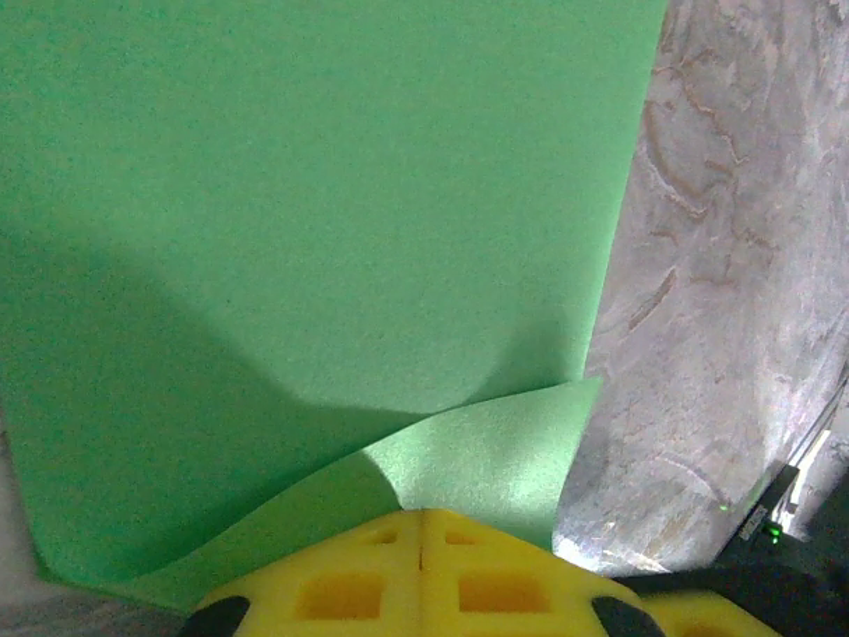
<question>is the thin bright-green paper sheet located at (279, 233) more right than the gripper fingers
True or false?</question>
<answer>false</answer>
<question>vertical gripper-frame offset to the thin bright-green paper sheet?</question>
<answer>up: 56 mm</answer>
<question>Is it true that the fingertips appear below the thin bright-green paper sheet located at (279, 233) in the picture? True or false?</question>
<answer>true</answer>
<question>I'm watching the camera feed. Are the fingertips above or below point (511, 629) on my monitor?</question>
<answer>above</answer>
